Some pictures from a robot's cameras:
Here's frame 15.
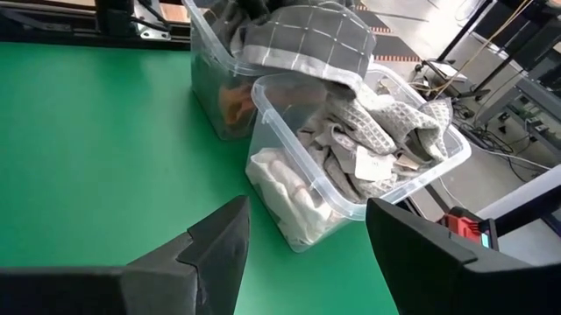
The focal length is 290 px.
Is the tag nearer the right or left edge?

Right.

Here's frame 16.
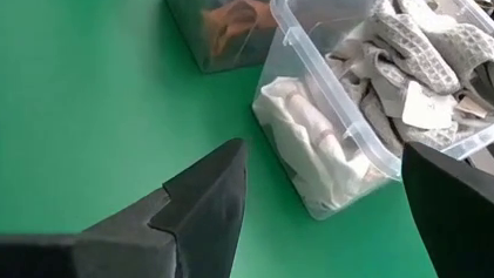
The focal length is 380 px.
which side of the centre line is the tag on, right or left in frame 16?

Right.

